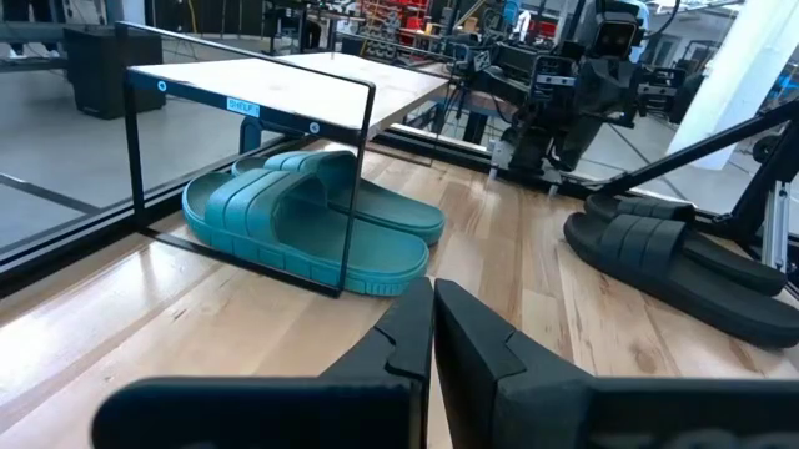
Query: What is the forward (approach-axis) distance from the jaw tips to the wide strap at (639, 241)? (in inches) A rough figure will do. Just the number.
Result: 13
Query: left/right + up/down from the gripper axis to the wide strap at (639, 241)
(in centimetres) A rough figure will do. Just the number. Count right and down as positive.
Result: (26, 12)
